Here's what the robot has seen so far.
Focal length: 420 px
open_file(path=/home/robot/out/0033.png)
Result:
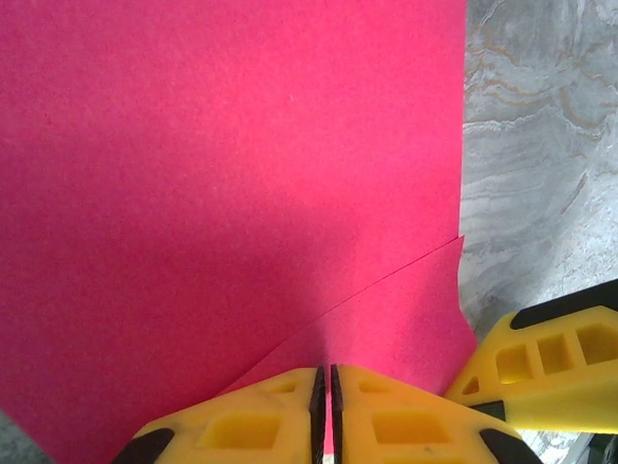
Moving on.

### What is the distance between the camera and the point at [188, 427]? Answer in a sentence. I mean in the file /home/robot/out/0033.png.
The photo places the point at [188, 427] at a depth of 0.064 m.

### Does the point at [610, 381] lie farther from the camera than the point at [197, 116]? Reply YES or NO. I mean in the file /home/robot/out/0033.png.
YES

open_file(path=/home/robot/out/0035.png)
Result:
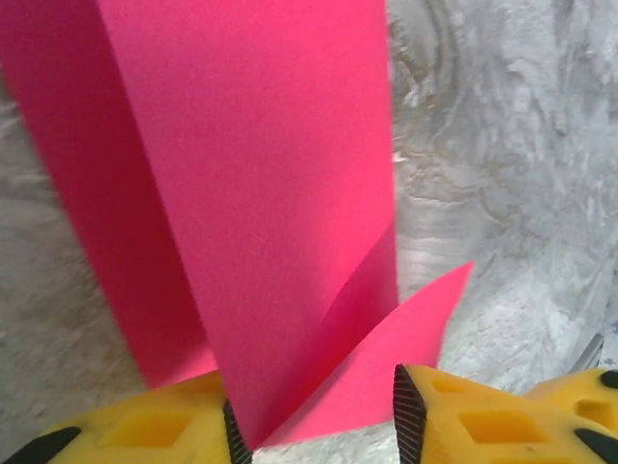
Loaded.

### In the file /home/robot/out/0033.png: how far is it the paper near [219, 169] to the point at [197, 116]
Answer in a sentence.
The paper near [219, 169] and the point at [197, 116] sit about 0.009 m from each other.

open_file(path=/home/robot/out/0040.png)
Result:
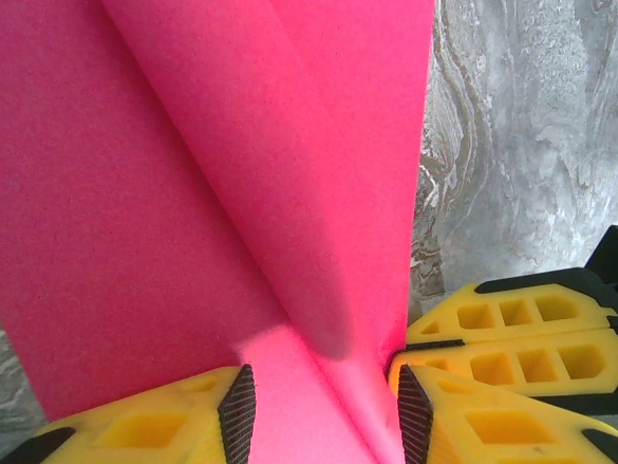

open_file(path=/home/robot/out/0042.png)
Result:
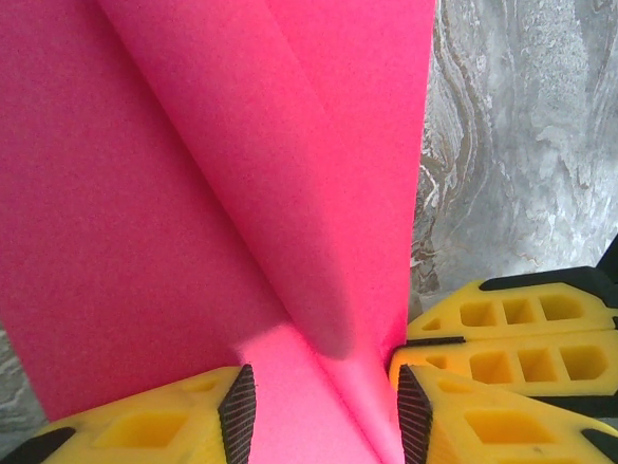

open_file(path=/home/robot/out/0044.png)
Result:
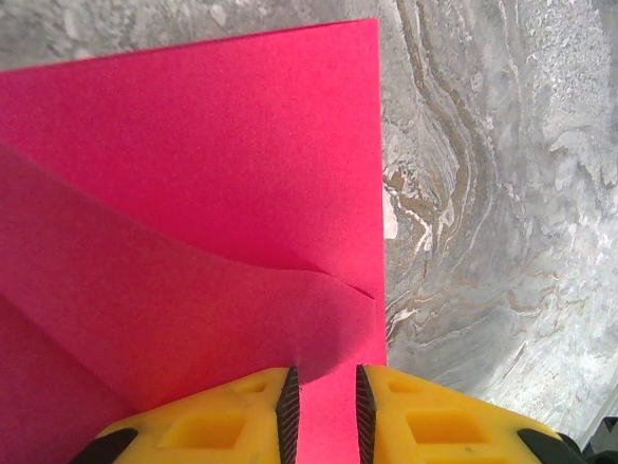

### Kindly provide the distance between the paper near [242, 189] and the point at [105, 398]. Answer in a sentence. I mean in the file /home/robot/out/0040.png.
Taking depth into account, the paper near [242, 189] and the point at [105, 398] are 0.044 m apart.

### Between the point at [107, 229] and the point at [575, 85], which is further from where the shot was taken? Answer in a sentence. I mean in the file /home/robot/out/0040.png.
Depth comparison of the point at [575, 85] and the point at [107, 229]: the farther is the point at [575, 85].

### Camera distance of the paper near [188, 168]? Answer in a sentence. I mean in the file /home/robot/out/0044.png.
The range from the camera to the paper near [188, 168] is 0.064 m.

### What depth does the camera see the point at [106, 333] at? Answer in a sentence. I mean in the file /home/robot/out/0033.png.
In camera coordinates, the point at [106, 333] has a depth of 0.062 m.

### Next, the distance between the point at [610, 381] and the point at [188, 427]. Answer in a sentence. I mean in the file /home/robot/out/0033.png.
The vector from the point at [610, 381] to the point at [188, 427] has a length of 0.102 m.

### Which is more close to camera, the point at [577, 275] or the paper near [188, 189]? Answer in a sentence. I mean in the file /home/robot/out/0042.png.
Of the point at [577, 275] and the paper near [188, 189], the camera is closer to the paper near [188, 189].

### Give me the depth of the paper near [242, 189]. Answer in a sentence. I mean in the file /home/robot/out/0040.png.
The photo places the paper near [242, 189] at a depth of 0.072 m.

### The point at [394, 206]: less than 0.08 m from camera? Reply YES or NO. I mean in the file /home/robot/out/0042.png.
NO

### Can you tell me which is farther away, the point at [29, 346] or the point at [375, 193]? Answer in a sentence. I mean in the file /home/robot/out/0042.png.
Checking the point at [29, 346] against the point at [375, 193], the farther from the camera turns out to be the point at [375, 193].

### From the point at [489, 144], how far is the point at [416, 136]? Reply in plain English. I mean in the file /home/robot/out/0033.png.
Straight-line distance, the point at [489, 144] to the point at [416, 136]: 0.035 m.

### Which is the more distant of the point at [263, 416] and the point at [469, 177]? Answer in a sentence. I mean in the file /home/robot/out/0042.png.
Checking the point at [263, 416] against the point at [469, 177], the farther from the camera turns out to be the point at [469, 177].

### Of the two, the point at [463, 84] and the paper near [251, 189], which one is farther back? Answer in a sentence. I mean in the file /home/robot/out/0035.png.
As for the point at [463, 84] and the paper near [251, 189], the farther away is the point at [463, 84].

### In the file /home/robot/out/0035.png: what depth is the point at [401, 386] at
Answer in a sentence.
From where the picture was taken, the point at [401, 386] is about 0.084 m away.

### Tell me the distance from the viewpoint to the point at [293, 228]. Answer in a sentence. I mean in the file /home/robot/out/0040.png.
Seen from the camera, the point at [293, 228] lies at a depth of 0.080 m.

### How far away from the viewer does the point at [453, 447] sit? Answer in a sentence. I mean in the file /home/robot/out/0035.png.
The point at [453, 447] has a depth from the camera of 0.057 m.

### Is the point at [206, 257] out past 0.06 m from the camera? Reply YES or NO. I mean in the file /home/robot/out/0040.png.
YES

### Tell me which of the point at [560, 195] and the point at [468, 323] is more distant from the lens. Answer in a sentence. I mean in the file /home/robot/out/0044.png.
Comparing the point at [468, 323] and the point at [560, 195], the more distant object is the point at [560, 195].

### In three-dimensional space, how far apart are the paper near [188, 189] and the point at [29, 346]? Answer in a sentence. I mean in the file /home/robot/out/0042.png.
The paper near [188, 189] and the point at [29, 346] are 0.034 m apart.

